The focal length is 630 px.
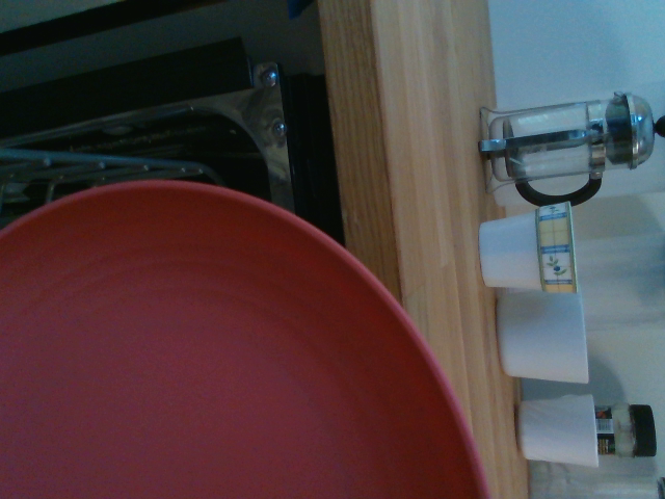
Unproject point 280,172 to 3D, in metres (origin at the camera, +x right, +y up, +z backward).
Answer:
(-0.028, 0.037, -0.326)

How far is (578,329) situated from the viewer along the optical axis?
2.029 feet

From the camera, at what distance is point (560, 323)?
0.63 meters

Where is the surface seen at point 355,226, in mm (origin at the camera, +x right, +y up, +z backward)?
(10, 8, -296)

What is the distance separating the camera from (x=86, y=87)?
13.76 inches

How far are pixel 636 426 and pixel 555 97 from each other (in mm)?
433

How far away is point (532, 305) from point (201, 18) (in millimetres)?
463

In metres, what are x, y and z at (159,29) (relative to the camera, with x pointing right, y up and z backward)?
(-0.092, 0.113, -0.334)

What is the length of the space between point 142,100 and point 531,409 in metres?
0.61

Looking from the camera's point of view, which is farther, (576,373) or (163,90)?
(576,373)

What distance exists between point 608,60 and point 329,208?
62.3 cm

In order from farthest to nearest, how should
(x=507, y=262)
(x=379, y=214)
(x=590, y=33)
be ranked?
(x=590, y=33), (x=507, y=262), (x=379, y=214)

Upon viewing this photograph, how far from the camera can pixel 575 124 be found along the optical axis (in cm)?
60.4

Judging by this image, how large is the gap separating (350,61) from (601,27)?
0.64m

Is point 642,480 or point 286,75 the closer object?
point 286,75

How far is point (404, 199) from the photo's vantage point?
31.2 cm

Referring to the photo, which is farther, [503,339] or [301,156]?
[503,339]

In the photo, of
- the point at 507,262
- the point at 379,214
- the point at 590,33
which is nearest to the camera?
the point at 379,214

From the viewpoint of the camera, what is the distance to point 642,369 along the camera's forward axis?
0.84 meters

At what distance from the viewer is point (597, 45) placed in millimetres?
801

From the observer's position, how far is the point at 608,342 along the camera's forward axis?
848 millimetres

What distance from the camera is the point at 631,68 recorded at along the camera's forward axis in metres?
0.79

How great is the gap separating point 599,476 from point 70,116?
0.78m
